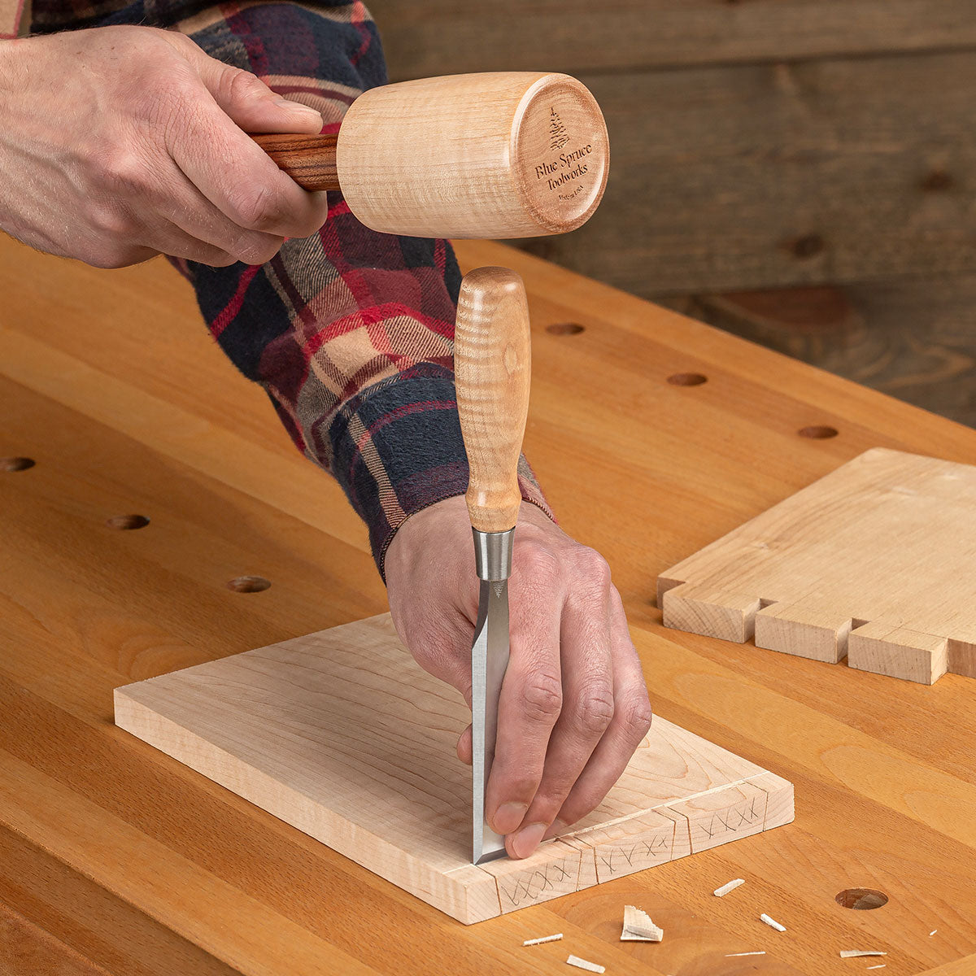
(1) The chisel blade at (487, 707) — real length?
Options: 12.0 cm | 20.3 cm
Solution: 12.0 cm
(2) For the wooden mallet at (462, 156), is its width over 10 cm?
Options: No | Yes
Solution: No
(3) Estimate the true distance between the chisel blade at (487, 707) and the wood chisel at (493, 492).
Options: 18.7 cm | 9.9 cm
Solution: 9.9 cm
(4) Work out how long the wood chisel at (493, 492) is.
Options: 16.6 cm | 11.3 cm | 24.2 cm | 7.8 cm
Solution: 24.2 cm
